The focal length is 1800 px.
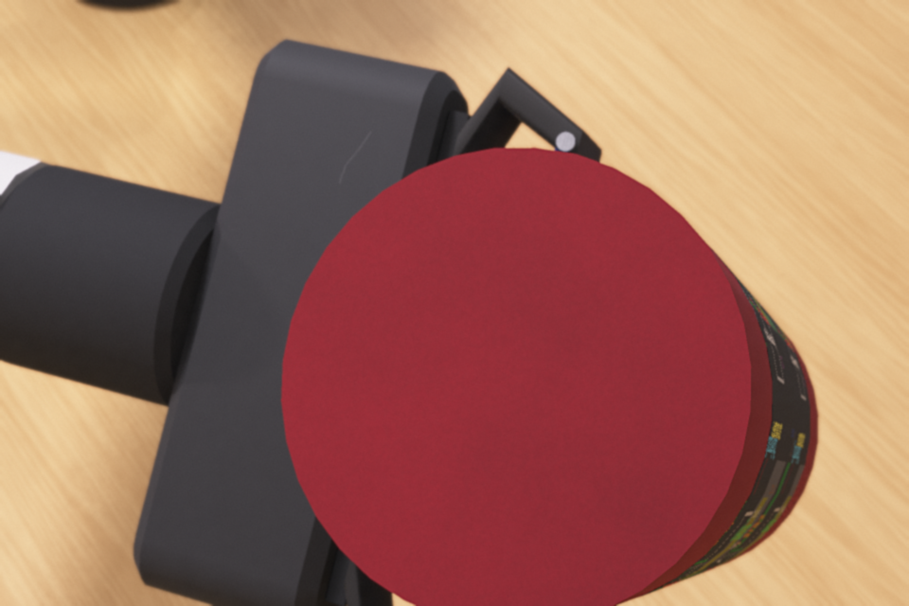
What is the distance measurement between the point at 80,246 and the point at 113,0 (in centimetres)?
49.7

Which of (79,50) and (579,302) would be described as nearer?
(579,302)

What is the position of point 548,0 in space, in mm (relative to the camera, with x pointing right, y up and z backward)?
(48, 155, -922)

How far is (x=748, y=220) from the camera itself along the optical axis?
82.6 cm

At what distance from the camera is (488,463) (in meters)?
0.283

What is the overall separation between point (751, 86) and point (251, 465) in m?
0.509

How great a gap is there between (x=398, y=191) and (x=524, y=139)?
0.573 m

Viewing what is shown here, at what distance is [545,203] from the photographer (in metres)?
0.285

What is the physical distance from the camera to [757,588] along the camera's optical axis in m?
0.703

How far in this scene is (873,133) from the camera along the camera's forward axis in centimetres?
86.0

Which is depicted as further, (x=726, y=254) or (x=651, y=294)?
(x=726, y=254)

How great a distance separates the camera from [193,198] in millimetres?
457

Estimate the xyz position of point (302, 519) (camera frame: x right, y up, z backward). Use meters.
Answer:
(-0.036, -0.052, -0.429)

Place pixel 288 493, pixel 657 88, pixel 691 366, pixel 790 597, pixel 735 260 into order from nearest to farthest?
pixel 691 366 → pixel 288 493 → pixel 790 597 → pixel 735 260 → pixel 657 88

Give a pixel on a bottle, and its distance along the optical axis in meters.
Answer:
[539, 389], 0.282 meters

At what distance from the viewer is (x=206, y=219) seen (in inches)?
17.56

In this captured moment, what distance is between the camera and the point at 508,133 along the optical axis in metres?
0.452

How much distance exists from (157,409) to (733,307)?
514 mm
